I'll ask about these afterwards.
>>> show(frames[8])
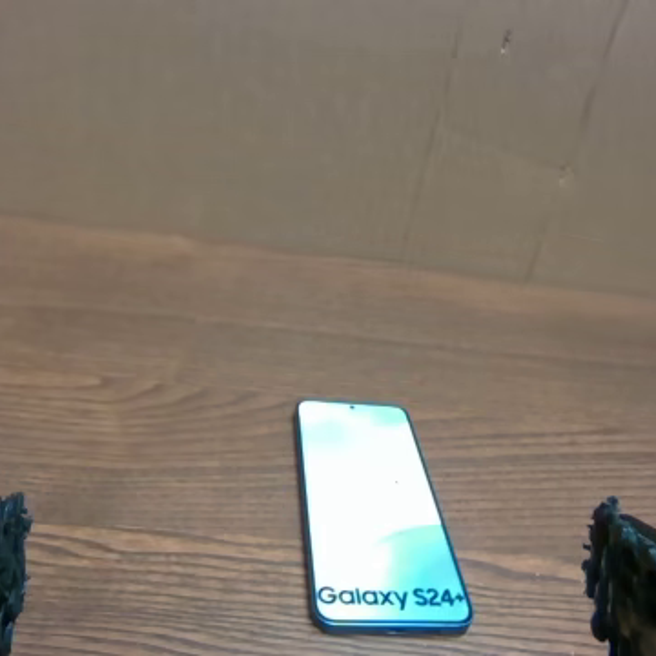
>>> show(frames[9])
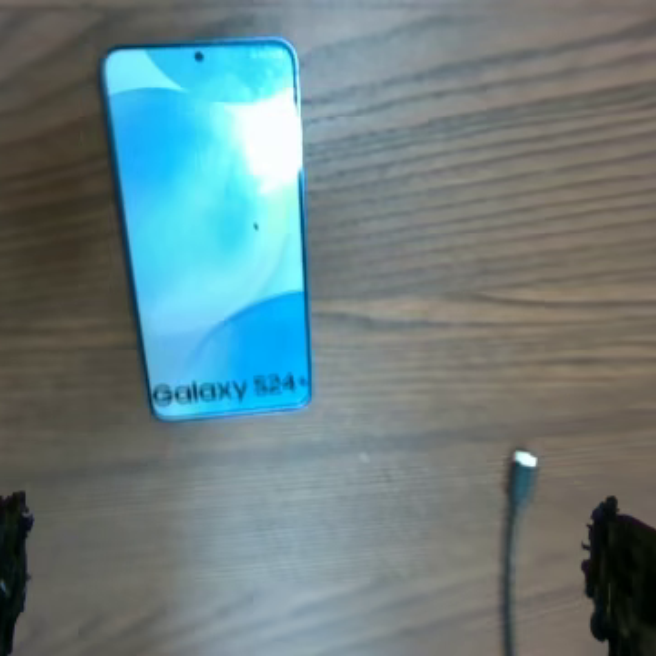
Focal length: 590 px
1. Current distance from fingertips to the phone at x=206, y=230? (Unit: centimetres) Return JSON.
{"answer_cm": 17.2}
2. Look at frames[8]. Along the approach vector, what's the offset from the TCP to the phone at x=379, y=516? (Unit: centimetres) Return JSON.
{"answer_cm": 16.7}
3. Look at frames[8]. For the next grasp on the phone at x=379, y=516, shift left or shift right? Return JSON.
{"answer": "right"}
